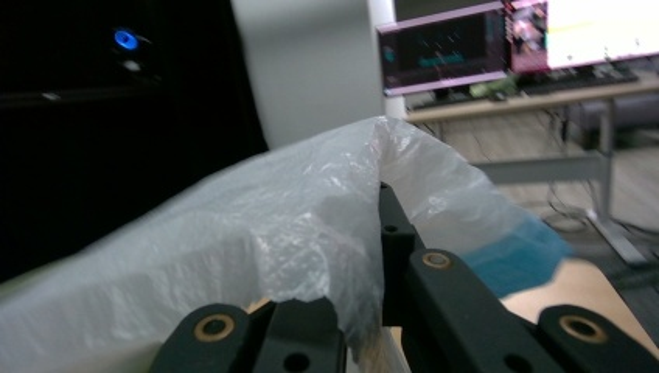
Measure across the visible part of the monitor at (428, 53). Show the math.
Real size: about 59.2 cm
Edges: (380, 63), (503, 38)
Size in the image = sqrt((503 - 380)^2 + (63 - 38)^2) = 126 px
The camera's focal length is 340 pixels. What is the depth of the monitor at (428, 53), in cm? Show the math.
Distance = focal length * real size / size in the image = 340 * 59.2 / 126 = 159.7 cm
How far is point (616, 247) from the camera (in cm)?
149.9
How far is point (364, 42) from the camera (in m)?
1.686
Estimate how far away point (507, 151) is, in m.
3.228
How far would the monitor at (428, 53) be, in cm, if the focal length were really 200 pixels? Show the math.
Distance = focal length * real size / size in the image = 200 * 59.2 / 126 = 94.0 cm
